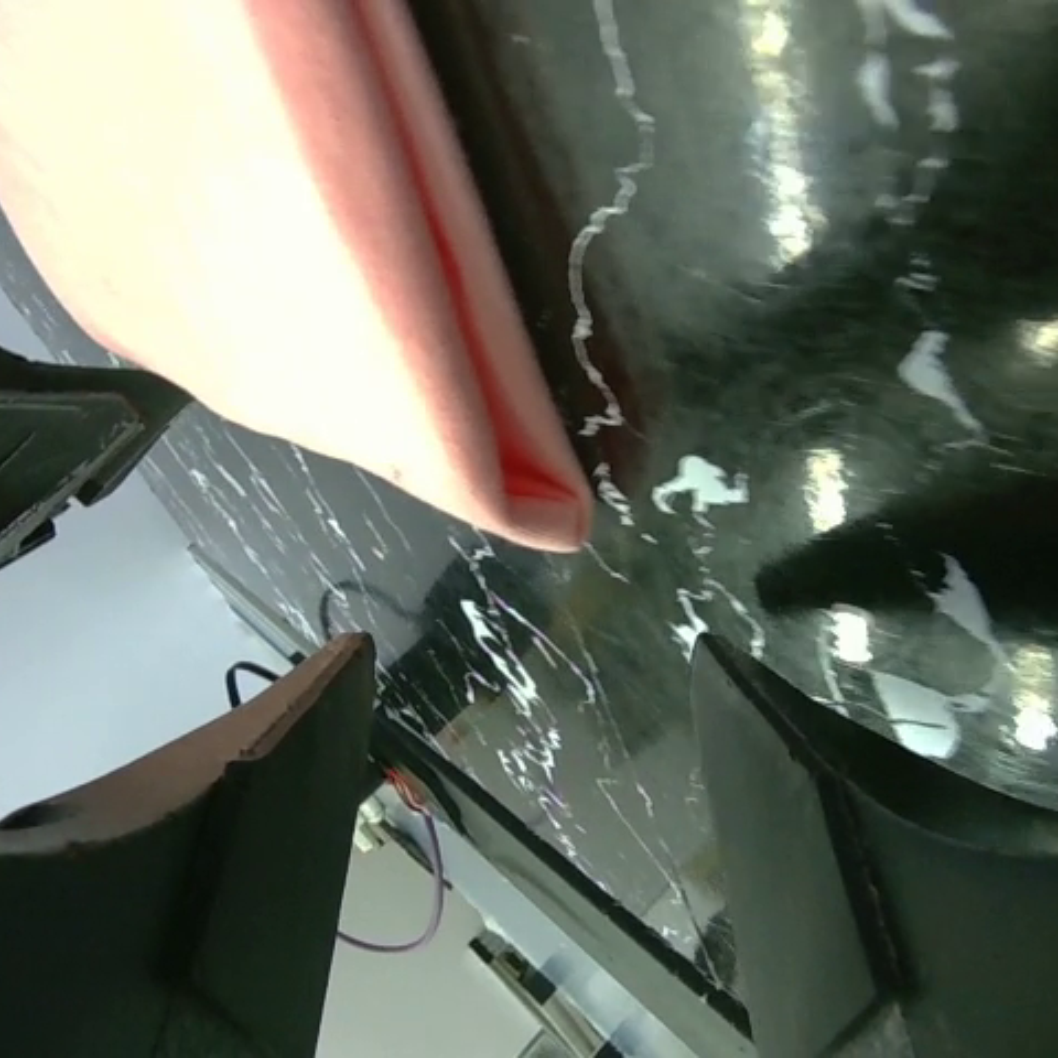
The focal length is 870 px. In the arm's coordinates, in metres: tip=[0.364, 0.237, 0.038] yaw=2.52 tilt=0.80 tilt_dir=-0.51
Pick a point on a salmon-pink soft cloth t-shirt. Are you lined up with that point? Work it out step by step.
Salmon-pink soft cloth t-shirt: at (230, 177)
Where the gripper would land if lowered vertically: (646, 549)
Offset right in the picture ≈ -0.079 m
Offset up in the picture ≈ 0.052 m
Picture right, in the arm's axes = (cos(yaw), sin(yaw)) = (cos(2.52), sin(2.52)) = (-0.813, 0.582)
Picture up, in the arm's axes = (-sin(yaw), cos(yaw)) = (-0.582, -0.813)
Move = offset right × picture right + offset up × picture up = -0.079 × (-0.813, 0.582) + 0.052 × (-0.582, -0.813) = (0.034, -0.088) m
Target = tip + move = (0.364, 0.237) + (0.034, -0.088) = (0.398, 0.149) m
Length of the move = √(0.034² + (-0.088)²) = 0.094 m
Lined up (within 0.02 m)? 0.094 ≥ 0.02, so no
